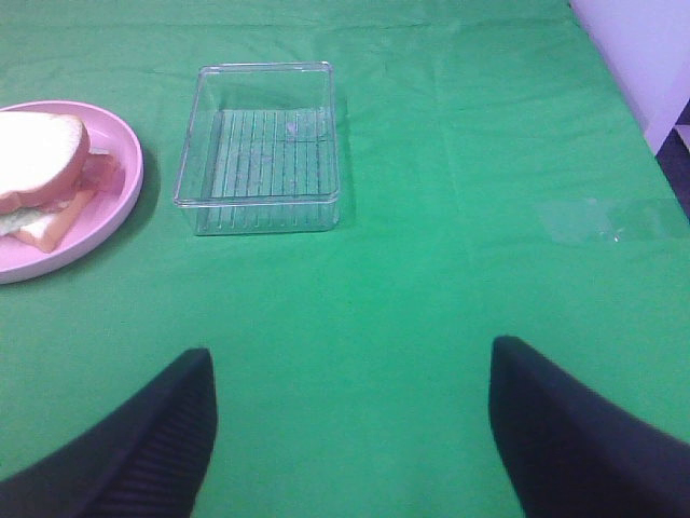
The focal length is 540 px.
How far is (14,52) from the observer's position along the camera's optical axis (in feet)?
2.071

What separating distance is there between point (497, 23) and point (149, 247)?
0.507 metres

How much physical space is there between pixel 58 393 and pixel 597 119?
0.542 metres

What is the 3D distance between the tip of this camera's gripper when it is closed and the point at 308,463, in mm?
243

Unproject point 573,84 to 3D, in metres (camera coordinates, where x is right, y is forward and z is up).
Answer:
(0.251, 0.598, 0.169)

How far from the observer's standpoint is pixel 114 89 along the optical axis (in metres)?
0.587

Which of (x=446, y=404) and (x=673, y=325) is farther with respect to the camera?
(x=673, y=325)

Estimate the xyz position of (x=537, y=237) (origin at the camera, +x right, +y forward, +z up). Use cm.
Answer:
(16.2, 45.6, 0.1)

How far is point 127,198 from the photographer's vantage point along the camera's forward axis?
0.442 meters

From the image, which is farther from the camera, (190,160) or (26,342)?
(190,160)

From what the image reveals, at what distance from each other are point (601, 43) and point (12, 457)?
71.1 cm

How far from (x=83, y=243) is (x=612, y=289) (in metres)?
0.411

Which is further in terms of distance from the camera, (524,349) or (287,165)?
(287,165)

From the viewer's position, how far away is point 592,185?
1.631ft

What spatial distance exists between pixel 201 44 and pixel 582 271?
492 mm

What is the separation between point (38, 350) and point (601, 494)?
404 millimetres

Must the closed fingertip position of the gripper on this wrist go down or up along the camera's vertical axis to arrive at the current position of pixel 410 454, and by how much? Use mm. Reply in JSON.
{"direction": "down", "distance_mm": 105}

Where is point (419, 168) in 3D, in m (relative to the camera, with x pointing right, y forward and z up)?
(0.071, 0.510, 0.066)

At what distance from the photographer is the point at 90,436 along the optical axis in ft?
0.269

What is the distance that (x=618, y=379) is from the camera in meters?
0.375

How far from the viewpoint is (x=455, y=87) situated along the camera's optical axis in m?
0.593

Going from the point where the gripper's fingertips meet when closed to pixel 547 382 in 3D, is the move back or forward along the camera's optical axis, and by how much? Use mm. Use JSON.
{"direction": "back", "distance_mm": 26}

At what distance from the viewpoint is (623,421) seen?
8.3 centimetres

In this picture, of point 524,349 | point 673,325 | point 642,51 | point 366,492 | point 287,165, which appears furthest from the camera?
point 642,51

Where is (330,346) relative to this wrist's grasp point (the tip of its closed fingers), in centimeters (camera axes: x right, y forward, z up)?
(-1.1, 26.8, -4.7)

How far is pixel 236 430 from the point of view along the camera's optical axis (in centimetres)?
35.0

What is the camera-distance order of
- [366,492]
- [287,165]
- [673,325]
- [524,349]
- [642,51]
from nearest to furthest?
[524,349] < [366,492] < [673,325] < [287,165] < [642,51]
